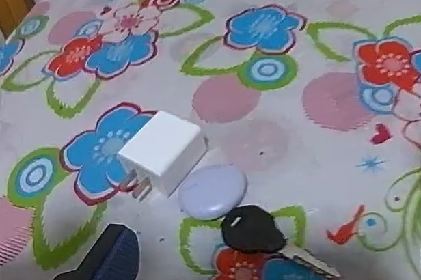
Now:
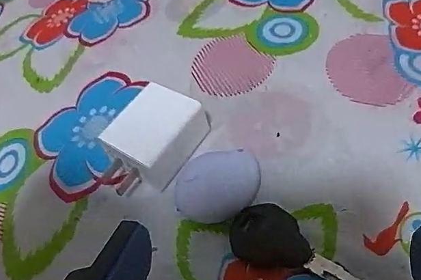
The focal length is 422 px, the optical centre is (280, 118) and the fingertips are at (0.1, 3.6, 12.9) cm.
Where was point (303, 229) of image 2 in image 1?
[279, 225]
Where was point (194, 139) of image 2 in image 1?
[194, 156]
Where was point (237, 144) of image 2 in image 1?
[228, 160]
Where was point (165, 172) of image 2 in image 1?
[171, 181]
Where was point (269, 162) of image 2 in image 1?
[254, 174]
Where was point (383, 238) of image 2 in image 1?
[342, 231]
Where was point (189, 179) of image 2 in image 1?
[190, 186]
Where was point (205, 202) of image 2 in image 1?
[202, 204]
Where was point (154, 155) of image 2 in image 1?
[162, 168]
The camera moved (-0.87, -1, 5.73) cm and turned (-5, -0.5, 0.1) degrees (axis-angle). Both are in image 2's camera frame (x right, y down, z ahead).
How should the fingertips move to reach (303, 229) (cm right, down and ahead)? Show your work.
In image 1: (279, 225)
Lens distortion: small
Corrected for the turn = (279, 225) rotated by (5, 0.5, -0.1) degrees = (283, 187)
Disparity in y = 187 - 229 = -42 px
Pixels from centre = 187 - 118 = 69 px
Depth = (focal length * move down - pixels from centre * move ahead) / disparity = (422 * (-1) - 69 * 5.73) / (-42) = (-422 - 395.37) / (-42) = -817.37 / (-42) = 19.5 cm
Right of the camera ≈ 1.1 cm
Down from the camera ≈ 5.3 cm
Offset = (right, down, depth) - fingertips = (1.1, 5.3, 19.5) - (0.1, 3.6, 12.9) = (1.0, 1.7, 6.6) cm
Would the fingertips close on that exact spot? no
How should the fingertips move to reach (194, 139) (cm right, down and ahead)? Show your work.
In image 1: (194, 156)
Lens distortion: small
Corrected for the turn = (194, 156) rotated by (5, 0.5, -0.1) degrees = (198, 119)
Disparity in y = 119 - 139 = -20 px
Pixels from centre = 119 - 118 = 1 px
Depth = (focal length * move down - pixels from centre * move ahead) / disparity = (422 * (-1) - 1 * 5.73) / (-20) = (-422 - 5.73) / (-20) = -427.73 / (-20) = 21.4 cm
Right of the camera = (x - centre x) * depth / focal length = (194 - 280) * 21.4 / 422 = -4.4 cm
Down from the camera = (y - centre y) * depth / focal length = (139 - 118) * 21.4 / 422 = 1.1 cm
Offset = (right, down, depth) - fingertips = (-4.4, 1.1, 21.4) - (0.1, 3.6, 12.9) = (-4.5, -2.5, 8.5) cm
Would the fingertips close on that exact spot? no
